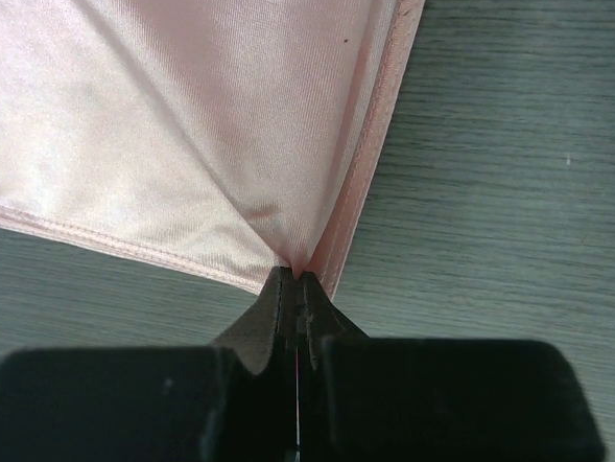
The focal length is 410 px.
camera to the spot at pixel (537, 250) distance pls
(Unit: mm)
137 mm

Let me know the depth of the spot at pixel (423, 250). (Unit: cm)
14.6 cm

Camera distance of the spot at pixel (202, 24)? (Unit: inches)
4.8 in

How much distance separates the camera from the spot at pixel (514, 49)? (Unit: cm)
11.0 cm

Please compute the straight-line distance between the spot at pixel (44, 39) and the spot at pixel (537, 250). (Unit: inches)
7.1 in

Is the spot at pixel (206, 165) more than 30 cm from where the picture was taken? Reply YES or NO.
NO

